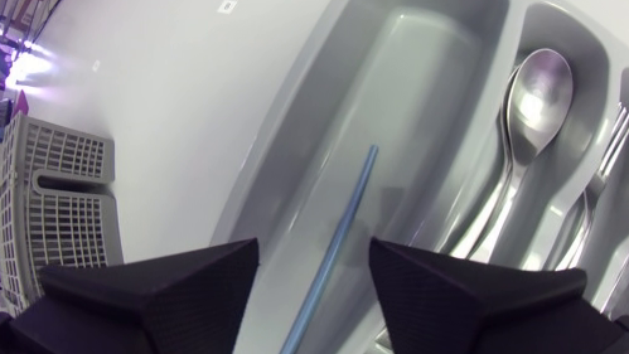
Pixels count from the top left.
Input: Tell me which of the surface at (420, 83) and the surface at (107, 25) is more distant from the lens.
Output: the surface at (107, 25)
Input: Work out how far the surface at (130, 73) is from the camera's viewpoint.
Output: approx. 25.4 cm
Input: camera to the surface at (165, 59) distance pls
Output: approx. 23.6 cm
Input: I'm trying to tell which is farther from the camera, the surface at (197, 74) or the surface at (484, 292).
Output: the surface at (197, 74)
